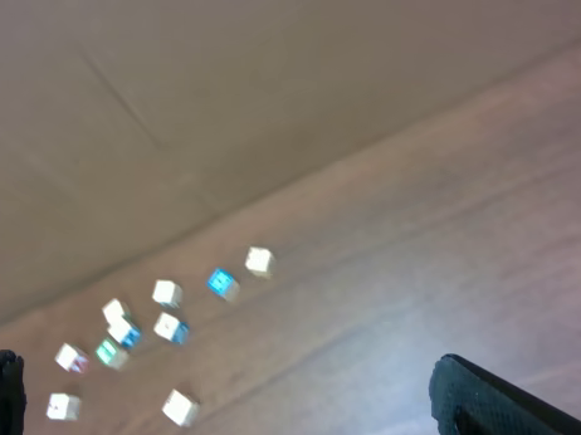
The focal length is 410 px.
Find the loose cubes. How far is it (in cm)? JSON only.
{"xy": [179, 405], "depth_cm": 52.6}
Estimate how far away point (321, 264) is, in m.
0.573
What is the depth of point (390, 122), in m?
0.606
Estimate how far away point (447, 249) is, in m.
0.514
